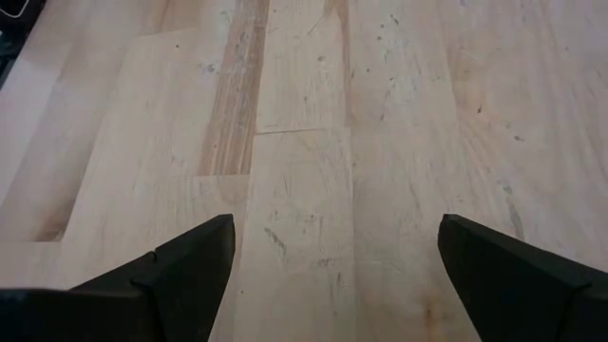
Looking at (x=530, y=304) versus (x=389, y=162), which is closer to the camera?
(x=530, y=304)

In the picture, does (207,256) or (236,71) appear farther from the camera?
(236,71)

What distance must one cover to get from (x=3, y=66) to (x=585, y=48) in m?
0.340

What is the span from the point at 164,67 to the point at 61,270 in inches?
4.62

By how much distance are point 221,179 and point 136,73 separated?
9.7cm

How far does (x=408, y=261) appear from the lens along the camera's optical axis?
0.113 m

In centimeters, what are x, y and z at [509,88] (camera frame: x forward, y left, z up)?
(13.3, -8.9, 3.6)

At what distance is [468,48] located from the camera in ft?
0.474

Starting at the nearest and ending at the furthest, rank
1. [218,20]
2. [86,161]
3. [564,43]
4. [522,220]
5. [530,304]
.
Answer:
[530,304] < [522,220] < [564,43] < [86,161] < [218,20]

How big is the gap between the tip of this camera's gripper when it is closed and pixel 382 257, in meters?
0.024

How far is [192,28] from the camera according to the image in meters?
0.189

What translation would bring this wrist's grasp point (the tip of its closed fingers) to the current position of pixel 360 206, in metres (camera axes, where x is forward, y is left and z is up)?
(0.016, -0.012, 0.005)

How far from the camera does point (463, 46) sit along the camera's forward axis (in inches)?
5.74

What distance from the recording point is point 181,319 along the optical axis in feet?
0.229

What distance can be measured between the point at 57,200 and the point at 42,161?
31 millimetres

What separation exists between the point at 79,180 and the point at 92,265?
0.158ft

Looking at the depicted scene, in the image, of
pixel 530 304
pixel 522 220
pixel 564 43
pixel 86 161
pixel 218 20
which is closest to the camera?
pixel 530 304

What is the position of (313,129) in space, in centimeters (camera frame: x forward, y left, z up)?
(14.3, -0.4, 2.0)

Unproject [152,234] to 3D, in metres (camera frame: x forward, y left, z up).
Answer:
(0.138, 0.069, -0.028)

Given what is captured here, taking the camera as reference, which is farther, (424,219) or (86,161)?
(86,161)

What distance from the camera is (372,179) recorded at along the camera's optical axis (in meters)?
0.128

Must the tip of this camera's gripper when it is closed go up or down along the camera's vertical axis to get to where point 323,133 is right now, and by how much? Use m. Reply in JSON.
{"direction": "up", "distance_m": 0.036}

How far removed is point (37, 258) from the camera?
14.4 cm

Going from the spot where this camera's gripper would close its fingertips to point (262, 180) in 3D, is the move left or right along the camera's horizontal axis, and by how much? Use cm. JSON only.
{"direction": "left", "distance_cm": 3.0}

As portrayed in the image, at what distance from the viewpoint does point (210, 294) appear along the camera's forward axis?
0.085m

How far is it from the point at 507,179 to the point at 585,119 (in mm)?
41

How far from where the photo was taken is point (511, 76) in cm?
13.5
